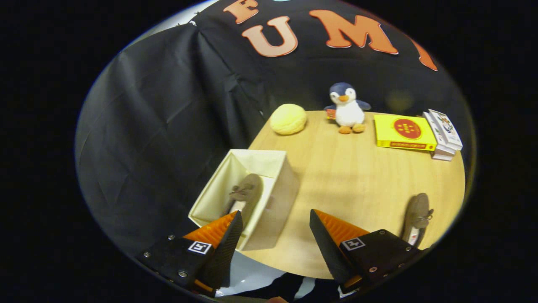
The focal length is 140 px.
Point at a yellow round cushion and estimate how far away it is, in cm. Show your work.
Location: (288, 119)
Edge pixels: (268, 119), (307, 119)
Size in the image = 307 - 268 = 39 px
Physical size: about 16.8 cm
Depth = focal length * physical size / size in the image = 140 * 16.8 / 39 = 60.3 cm
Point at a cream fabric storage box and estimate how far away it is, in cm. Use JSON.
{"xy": [275, 185], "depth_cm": 28.7}
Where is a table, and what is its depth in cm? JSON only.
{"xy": [357, 181], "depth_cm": 35.4}
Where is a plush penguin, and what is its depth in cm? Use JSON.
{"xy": [348, 108], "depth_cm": 43.5}
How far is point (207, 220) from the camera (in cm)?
34.3
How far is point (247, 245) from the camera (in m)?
0.22
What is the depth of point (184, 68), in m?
0.53
